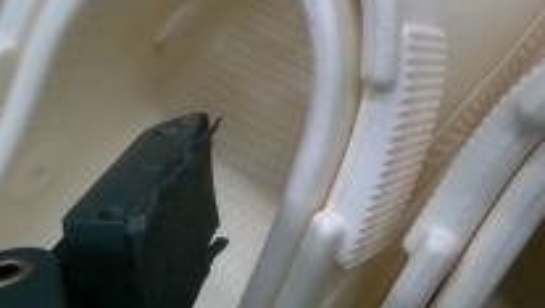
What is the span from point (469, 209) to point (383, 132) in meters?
0.017

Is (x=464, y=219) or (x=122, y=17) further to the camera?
(x=122, y=17)

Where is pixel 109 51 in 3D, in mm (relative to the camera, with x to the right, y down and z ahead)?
(-38, -25, 141)

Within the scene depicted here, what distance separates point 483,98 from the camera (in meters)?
0.115

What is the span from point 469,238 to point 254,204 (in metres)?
0.099

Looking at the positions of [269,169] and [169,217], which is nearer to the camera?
[169,217]

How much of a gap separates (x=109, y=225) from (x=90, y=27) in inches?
2.76

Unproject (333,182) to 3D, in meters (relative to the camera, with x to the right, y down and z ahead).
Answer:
(0.009, 0.004, 0.086)

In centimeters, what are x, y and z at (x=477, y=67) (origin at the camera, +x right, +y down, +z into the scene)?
(4.1, -1.7, 11.1)

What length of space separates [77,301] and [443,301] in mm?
52

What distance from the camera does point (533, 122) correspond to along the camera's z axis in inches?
2.72

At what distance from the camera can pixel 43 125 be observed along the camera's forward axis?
0.449 ft

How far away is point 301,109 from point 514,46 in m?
0.081

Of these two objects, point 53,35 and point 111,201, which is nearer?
point 111,201

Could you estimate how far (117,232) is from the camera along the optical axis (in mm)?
71

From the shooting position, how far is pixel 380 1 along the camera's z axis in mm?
78

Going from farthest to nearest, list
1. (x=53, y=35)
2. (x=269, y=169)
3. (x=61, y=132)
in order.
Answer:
(x=269, y=169)
(x=61, y=132)
(x=53, y=35)

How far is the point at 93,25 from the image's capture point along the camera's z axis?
0.128m

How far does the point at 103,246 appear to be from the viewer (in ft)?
0.235

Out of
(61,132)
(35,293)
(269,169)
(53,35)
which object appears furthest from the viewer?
(269,169)

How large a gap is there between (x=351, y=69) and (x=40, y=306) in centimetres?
4.9

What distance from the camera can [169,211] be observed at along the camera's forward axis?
0.266 ft

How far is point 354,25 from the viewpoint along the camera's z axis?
8.2 centimetres
